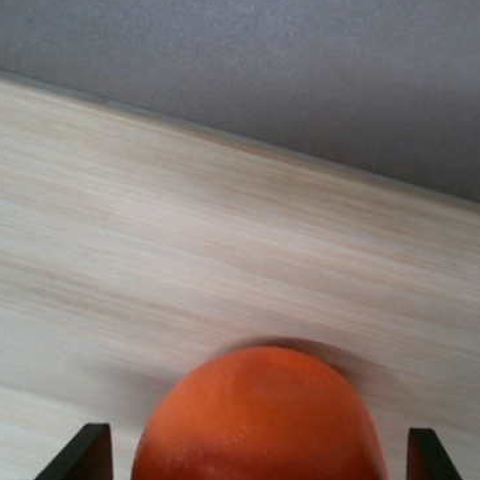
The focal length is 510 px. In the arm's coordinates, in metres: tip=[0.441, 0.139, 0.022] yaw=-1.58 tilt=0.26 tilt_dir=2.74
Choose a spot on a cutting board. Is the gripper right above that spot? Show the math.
Cutting board: pixel (72, 247)
Going straight down, the gripper lands at: (260, 456)
Offset right in the image ≈ -0.060 m
Offset up in the image ≈ 0.065 m
Image right, in the arm's axes = (cos(yaw), sin(yaw)) = (cos(-1.58), sin(-1.58)) = (-0.009, -1.000)
Image up, in the arm's axes = (-sin(yaw), cos(yaw)) = (1.000, -0.009)
Move = offset right × image right + offset up × image up = -0.060 × (-0.009, -1.000) + 0.065 × (1.000, -0.009) = (0.066, 0.059) m
Target = tip + move = (0.441, 0.139) + (0.066, 0.059) = (0.507, 0.198) m
Length of the move = √(0.066² + 0.059²) = 0.089 m
Lined up (within 0.02 m)? 0.089 ≥ 0.02, so no
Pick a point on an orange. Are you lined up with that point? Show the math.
Orange: pixel (259, 475)
Going straight down, the gripper lands at: (260, 456)
Offset right in the image ≈ 0.006 m
Offset up in the image ≈ 0.023 m (measured parallel to the ground, though from here the point appears below the landing spot)
Image right, in the arm's axes = (cos(yaw), sin(yaw)) = (cos(-1.58), sin(-1.58)) = (-0.009, -1.000)
Image up, in the arm's axes = (-sin(yaw), cos(yaw)) = (1.000, -0.009)
Move = offset right × image right + offset up × image up = 0.006 × (-0.009, -1.000) + 0.023 × (1.000, -0.009) = (0.023, -0.006) m
Target = tip + move = (0.441, 0.139) + (0.023, -0.006) = (0.464, 0.133) m
Length of the move = √(0.023² + (-0.006)²) = 0.024 m
Lined up (within 0.02 m)? 0.024 ≥ 0.02, so no
